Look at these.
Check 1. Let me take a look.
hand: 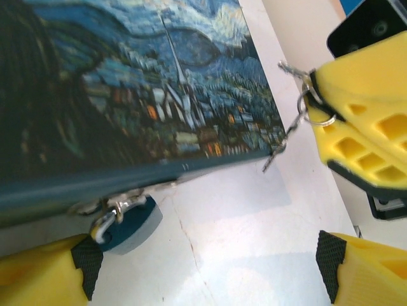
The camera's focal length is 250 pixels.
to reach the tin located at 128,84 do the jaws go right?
nope
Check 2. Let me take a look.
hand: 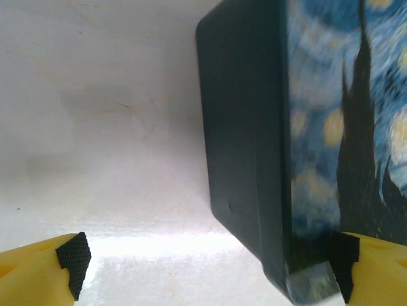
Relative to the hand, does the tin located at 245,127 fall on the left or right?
right
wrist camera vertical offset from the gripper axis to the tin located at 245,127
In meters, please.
up 0.038
